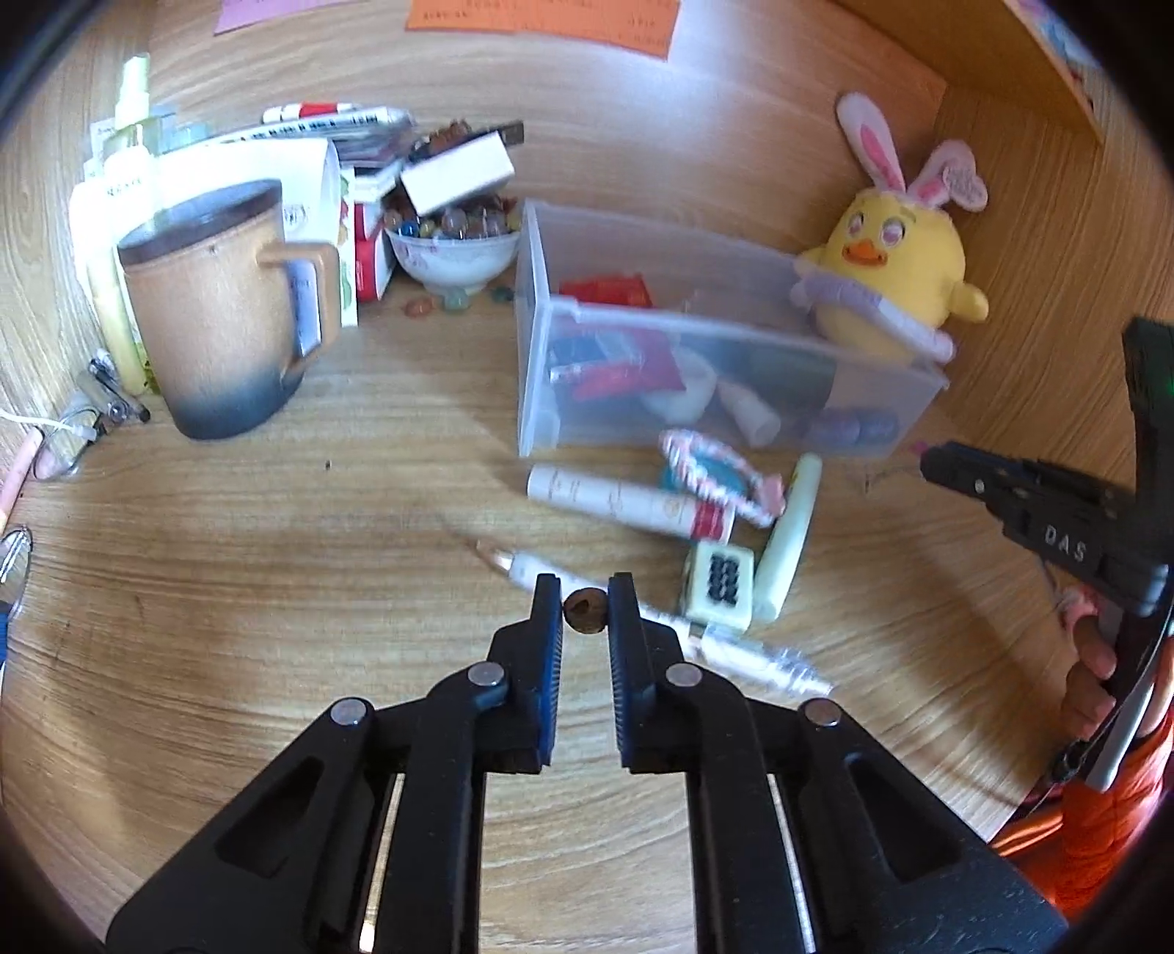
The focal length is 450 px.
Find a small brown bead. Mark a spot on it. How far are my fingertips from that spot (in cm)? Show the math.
Where the fingertips would meet: at (585, 592), depth ~ 13.1 cm
Small brown bead: at (585, 611), depth ~ 11.2 cm
Ahead = object depth - fingertip depth = 11.2 - 13.1 = -1.9 cm
Right of the fingertips ~ 0.0 cm
Down from the fingertips ~ 0.0 cm
Distance = sqrt(ahead**2 + right**2 + down**2) = sqrt((-1.9)**2 + 0.0**2 + 0.0**2) = 1.9 cm
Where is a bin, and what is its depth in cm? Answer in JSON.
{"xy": [705, 368], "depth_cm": 18.8}
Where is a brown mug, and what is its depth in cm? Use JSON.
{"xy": [221, 309], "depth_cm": 13.3}
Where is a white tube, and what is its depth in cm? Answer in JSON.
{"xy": [624, 500], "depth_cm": 17.3}
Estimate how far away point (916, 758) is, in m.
0.13
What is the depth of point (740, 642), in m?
0.15
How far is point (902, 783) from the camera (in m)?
0.04
